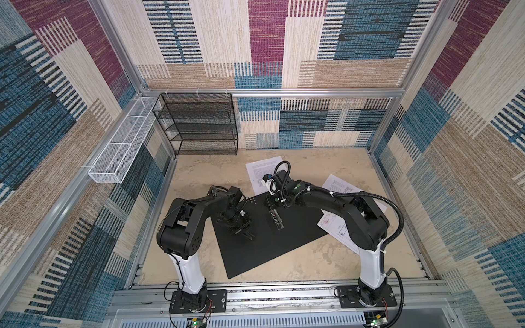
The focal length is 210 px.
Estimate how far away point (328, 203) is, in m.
0.604
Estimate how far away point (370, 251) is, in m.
0.551
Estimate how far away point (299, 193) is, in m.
0.687
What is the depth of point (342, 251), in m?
0.865
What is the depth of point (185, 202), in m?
0.557
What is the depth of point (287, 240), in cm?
88.9
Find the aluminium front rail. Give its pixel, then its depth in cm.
(242, 299), 76.1 cm
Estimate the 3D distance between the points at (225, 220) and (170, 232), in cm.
31.0
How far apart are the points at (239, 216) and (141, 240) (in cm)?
49.9
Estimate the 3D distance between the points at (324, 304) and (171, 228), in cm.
60.6
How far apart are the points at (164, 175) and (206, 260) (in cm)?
58.1
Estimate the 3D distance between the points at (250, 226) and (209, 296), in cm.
28.3
